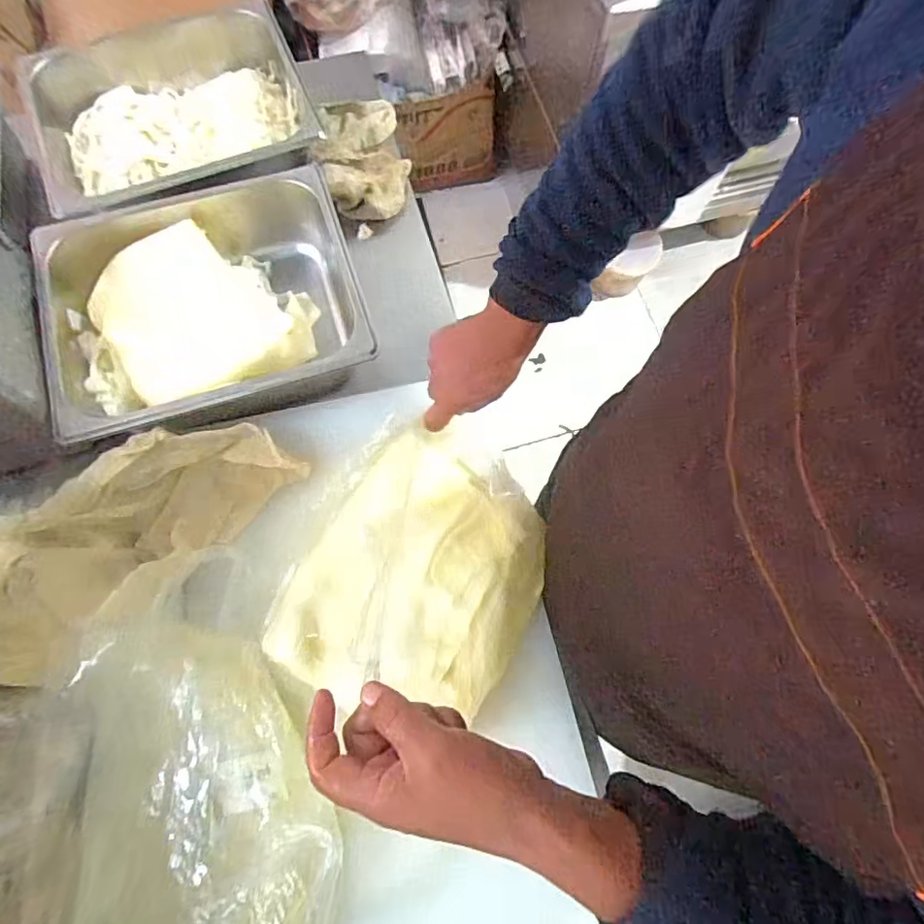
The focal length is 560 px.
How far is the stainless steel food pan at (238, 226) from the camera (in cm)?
66.5
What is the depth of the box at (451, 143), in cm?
147.5
